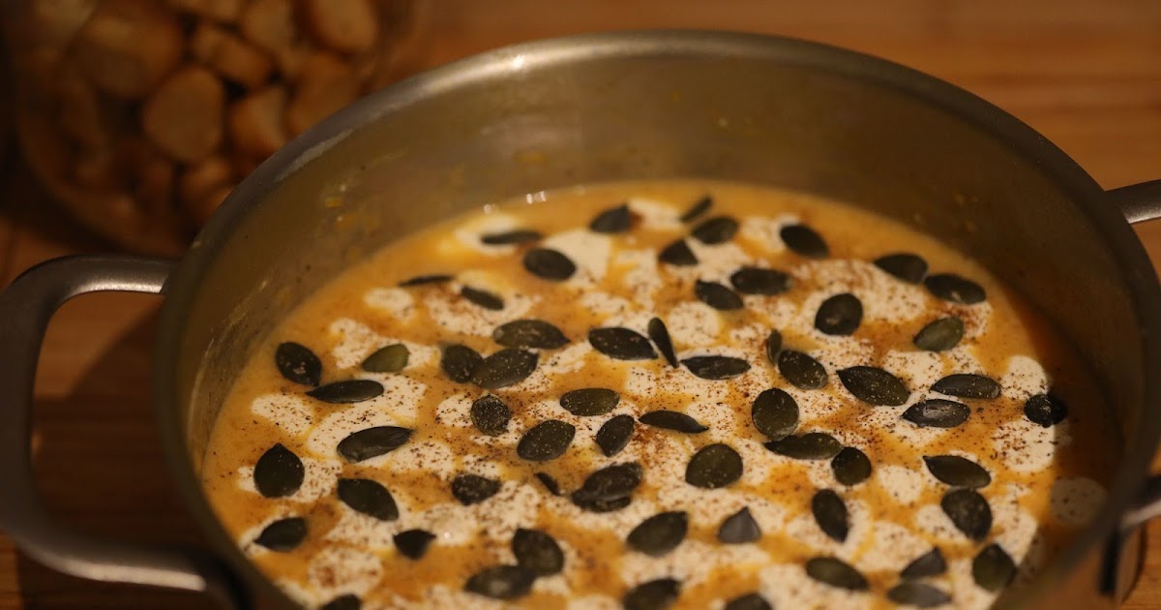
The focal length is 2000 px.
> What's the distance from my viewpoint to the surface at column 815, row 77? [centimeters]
34.9 cm
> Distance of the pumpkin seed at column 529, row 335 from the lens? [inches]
13.5 in
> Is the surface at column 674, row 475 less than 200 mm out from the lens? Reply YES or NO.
NO
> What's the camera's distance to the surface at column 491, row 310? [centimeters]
35.3 cm
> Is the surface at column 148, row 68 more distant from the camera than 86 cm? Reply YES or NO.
NO
